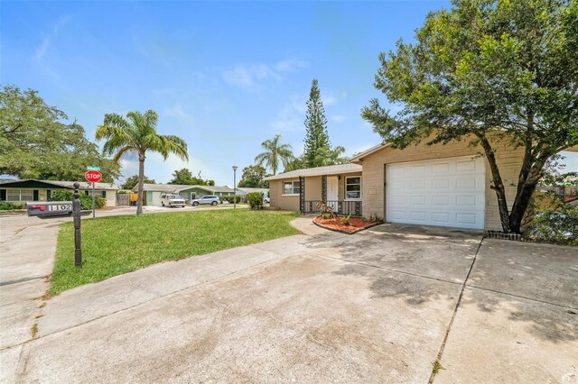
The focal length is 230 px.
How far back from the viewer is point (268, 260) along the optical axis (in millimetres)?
5211

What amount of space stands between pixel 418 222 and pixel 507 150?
3.48 m

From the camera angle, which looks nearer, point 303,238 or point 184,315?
point 184,315

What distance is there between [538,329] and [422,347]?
1.35 meters

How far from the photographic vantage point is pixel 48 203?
14.3 ft

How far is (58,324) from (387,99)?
29.9 ft

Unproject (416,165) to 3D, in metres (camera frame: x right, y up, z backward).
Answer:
(4.91, 1.02, -8.98)

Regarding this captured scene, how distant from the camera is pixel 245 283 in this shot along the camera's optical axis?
3.97 m

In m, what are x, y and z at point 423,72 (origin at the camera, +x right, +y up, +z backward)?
(3.84, 3.43, -6.71)

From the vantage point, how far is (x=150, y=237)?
303 inches

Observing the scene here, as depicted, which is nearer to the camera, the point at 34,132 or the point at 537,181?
the point at 537,181

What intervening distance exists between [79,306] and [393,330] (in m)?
4.25

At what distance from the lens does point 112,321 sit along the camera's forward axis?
291 cm

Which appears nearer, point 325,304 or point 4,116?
point 325,304

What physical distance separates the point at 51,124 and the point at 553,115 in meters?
36.5

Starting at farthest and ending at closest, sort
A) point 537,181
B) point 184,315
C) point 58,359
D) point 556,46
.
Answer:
point 537,181, point 556,46, point 184,315, point 58,359

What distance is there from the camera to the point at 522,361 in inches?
77.4

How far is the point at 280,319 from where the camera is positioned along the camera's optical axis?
9.05 ft

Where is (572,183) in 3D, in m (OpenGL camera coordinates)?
(7.06, 0.21, -5.83)

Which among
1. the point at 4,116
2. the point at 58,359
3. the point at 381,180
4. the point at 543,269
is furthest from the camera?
the point at 4,116

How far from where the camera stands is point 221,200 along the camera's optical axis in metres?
40.8

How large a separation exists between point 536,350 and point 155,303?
14.2ft

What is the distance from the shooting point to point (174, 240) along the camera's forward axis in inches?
285
